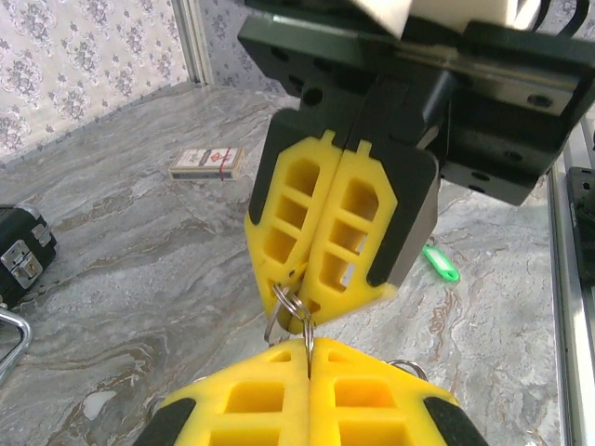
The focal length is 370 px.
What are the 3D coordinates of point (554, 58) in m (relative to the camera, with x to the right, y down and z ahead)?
(0.059, -0.039, 0.085)

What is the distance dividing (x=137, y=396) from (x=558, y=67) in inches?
11.70

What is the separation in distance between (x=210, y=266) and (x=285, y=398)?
304 millimetres

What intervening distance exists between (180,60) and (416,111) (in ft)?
2.825

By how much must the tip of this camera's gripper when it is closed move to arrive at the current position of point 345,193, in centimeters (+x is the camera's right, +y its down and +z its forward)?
(1.1, -4.3, 1.1)

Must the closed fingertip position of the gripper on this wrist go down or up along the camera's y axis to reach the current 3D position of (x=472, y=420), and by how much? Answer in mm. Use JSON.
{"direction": "down", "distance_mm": 94}

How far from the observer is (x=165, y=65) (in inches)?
31.02

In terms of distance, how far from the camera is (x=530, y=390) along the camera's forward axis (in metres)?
0.249

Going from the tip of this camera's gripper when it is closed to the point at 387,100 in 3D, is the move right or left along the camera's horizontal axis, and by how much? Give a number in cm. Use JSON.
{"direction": "right", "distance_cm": 2.1}

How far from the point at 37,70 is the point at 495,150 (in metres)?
0.688

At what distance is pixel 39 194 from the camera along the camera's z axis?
0.470 metres

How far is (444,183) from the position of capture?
1.464 feet

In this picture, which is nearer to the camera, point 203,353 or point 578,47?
point 578,47

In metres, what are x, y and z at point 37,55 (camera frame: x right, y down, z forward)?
(-0.409, -0.261, 0.559)

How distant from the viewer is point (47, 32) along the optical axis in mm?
565

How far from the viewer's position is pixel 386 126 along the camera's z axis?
0.097 metres

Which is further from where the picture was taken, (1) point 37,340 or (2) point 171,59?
(2) point 171,59

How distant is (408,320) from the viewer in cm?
29.8

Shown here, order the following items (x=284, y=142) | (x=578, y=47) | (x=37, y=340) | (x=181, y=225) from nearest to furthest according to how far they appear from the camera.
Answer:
(x=578, y=47), (x=284, y=142), (x=37, y=340), (x=181, y=225)

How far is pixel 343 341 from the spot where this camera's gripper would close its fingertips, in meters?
0.203

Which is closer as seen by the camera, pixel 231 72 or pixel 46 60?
pixel 46 60

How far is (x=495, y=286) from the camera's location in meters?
0.320

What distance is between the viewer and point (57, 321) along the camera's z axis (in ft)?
1.025

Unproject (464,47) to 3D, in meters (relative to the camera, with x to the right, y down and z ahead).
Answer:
(0.043, -0.046, 0.095)

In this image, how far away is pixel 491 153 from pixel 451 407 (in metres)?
0.085

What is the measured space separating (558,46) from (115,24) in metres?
0.775

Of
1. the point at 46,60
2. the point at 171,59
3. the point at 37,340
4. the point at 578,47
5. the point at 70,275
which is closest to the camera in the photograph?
the point at 578,47
